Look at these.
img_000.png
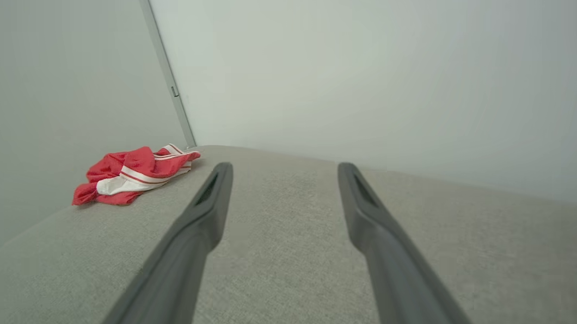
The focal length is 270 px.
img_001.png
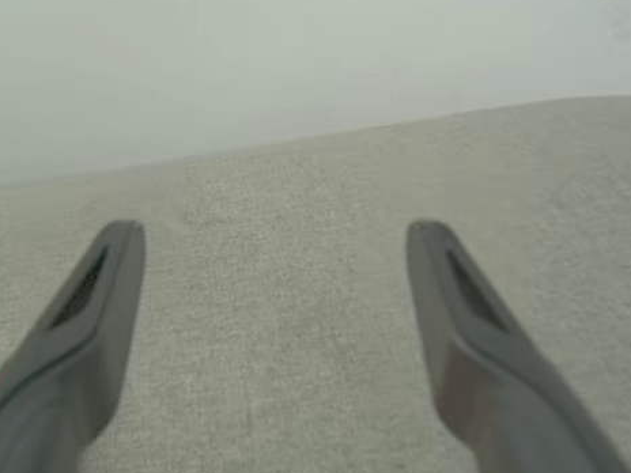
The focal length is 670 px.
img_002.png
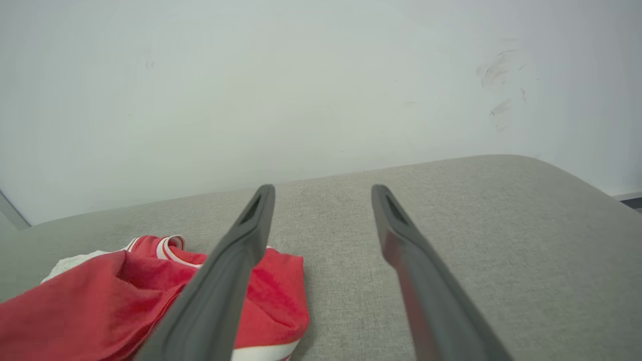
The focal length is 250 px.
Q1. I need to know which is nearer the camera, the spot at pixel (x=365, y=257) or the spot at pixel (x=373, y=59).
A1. the spot at pixel (x=365, y=257)

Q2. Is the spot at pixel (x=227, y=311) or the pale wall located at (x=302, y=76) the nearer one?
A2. the spot at pixel (x=227, y=311)

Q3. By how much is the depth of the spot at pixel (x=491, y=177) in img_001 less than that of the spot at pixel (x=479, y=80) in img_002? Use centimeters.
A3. 16.0 cm

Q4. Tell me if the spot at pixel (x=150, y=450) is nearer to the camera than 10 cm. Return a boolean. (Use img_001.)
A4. false

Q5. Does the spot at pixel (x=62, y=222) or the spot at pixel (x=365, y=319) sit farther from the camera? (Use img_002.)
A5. the spot at pixel (x=62, y=222)

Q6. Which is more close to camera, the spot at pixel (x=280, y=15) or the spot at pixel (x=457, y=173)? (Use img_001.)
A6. the spot at pixel (x=457, y=173)

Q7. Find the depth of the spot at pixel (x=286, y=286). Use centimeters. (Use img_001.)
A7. around 28.9 cm

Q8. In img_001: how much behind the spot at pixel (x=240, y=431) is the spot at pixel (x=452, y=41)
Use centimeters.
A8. around 35.9 cm

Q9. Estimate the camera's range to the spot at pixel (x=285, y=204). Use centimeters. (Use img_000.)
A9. around 36.0 cm

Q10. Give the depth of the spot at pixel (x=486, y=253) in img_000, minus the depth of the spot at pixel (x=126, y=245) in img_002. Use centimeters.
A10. -9.1 cm

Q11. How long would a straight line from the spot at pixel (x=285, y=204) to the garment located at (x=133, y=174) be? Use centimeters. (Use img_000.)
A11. around 28.2 cm

